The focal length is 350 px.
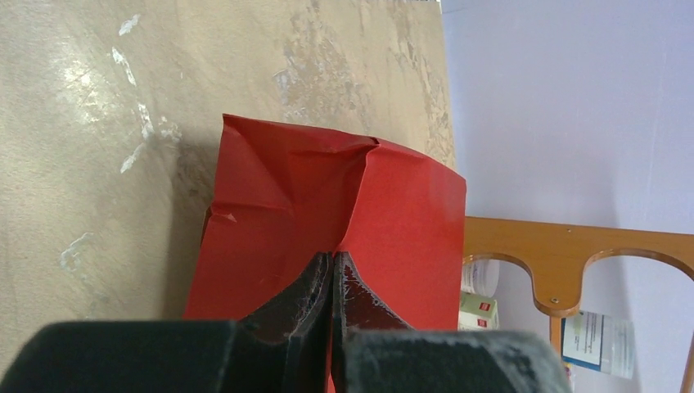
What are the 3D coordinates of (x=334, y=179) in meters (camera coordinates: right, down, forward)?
(-0.008, -0.010, 0.166)

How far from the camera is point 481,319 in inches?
18.94

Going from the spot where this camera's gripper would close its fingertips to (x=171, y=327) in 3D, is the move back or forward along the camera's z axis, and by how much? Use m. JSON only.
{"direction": "back", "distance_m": 0.115}

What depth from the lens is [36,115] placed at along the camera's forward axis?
14.2 centimetres

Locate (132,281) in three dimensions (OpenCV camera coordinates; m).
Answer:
(-0.110, 0.041, 0.175)

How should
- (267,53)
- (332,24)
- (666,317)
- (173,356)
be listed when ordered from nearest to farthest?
(173,356)
(267,53)
(332,24)
(666,317)

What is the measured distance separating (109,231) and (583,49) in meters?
0.510

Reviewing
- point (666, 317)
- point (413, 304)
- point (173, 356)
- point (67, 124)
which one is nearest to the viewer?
point (173, 356)

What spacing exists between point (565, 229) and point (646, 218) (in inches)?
4.68

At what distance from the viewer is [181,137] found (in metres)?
0.191

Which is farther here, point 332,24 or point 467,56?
point 467,56

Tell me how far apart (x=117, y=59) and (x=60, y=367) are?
17.8cm

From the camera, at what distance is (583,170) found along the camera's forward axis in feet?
1.541

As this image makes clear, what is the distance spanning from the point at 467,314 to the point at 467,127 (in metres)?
0.273

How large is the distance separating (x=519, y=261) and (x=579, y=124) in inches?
7.94

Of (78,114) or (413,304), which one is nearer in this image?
(78,114)

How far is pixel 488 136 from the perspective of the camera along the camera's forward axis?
1.701 ft

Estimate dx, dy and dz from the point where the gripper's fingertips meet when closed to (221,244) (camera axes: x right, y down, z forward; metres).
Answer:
(-0.058, -0.002, 0.028)

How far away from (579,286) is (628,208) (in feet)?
0.600

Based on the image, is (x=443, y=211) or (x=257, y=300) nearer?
(x=257, y=300)

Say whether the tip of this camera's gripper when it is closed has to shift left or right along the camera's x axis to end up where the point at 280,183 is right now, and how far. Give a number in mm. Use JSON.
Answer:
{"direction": "left", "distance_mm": 29}

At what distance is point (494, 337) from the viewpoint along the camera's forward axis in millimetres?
32

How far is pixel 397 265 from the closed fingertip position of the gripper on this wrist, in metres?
0.058

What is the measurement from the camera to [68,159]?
15.1cm

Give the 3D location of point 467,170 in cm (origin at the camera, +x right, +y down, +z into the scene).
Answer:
(18.2, -4.6, 55.3)

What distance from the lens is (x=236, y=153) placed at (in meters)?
0.184

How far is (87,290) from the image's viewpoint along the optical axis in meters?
0.159
